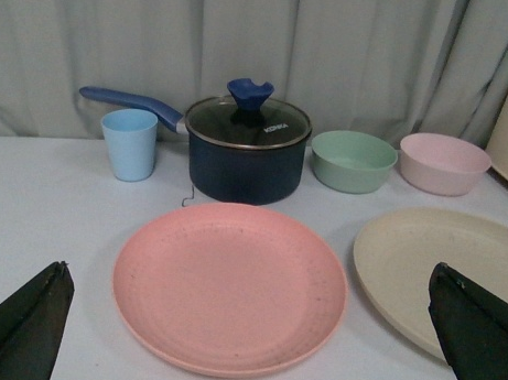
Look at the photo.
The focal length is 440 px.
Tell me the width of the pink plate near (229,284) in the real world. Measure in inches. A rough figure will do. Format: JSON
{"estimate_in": 9}
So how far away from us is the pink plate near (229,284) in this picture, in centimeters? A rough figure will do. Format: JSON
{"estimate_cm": 45}
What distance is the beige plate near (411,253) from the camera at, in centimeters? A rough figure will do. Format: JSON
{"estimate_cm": 49}
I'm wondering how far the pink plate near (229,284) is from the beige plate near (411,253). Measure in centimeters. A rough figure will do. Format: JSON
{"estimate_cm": 21}
